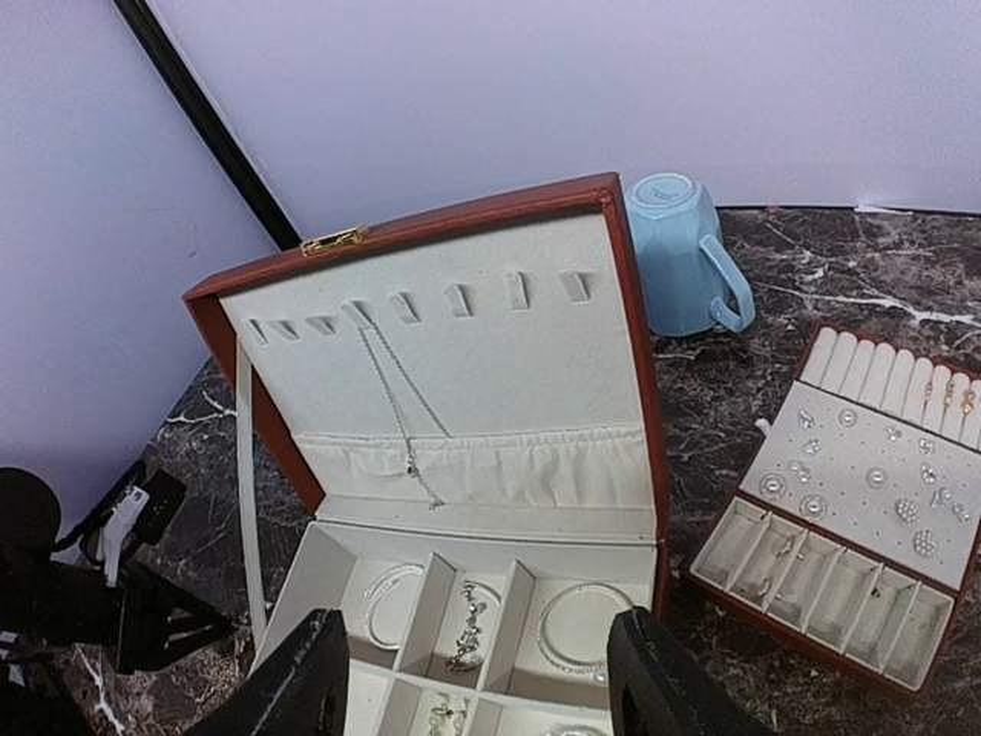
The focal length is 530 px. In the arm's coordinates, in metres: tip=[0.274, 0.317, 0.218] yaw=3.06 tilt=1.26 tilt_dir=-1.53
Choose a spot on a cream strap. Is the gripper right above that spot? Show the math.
Cream strap: at (242, 367)
Spot straight below the gripper: (618, 725)
Offset right in the picture ~ -0.165 m
Offset up in the picture ~ 0.177 m
Picture right, in the arm's axes = (cos(yaw), sin(yaw)) = (cos(3.06), sin(3.06)) = (-0.997, 0.082)
Picture up, in the arm's axes = (-sin(yaw), cos(yaw)) = (-0.082, -0.997)
Move = offset right * picture right + offset up * picture up = -0.165 * (-0.997, 0.082) + 0.177 * (-0.082, -0.997) = (0.150, -0.190) m
Target = tip + move = (0.274, 0.317) + (0.150, -0.190) = (0.424, 0.127) m
Distance to move = sqrt(0.150**2 + (-0.190)**2) = 0.242 m
Lined up (within 0.02 m)? 0.242 >= 0.02, so no
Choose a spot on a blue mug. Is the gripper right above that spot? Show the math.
Blue mug: at (690, 275)
Spot straight below the gripper: (618, 725)
Offset right in the picture ~ 0.108 m
Offset up in the picture ~ 0.269 m
Picture right, in the arm's axes = (cos(yaw), sin(yaw)) = (cos(3.06), sin(3.06)) = (-0.997, 0.082)
Picture up, in the arm's axes = (-sin(yaw), cos(yaw)) = (-0.082, -0.997)
Move = offset right * picture right + offset up * picture up = 0.108 * (-0.997, 0.082) + 0.269 * (-0.082, -0.997) = (-0.130, -0.259) m
Target = tip + move = (0.274, 0.317) + (-0.130, -0.259) = (0.144, 0.058) m
Distance to move = sqrt((-0.130)**2 + (-0.259)**2) = 0.290 m
Lined up (within 0.02 m)? 0.290 >= 0.02, so no
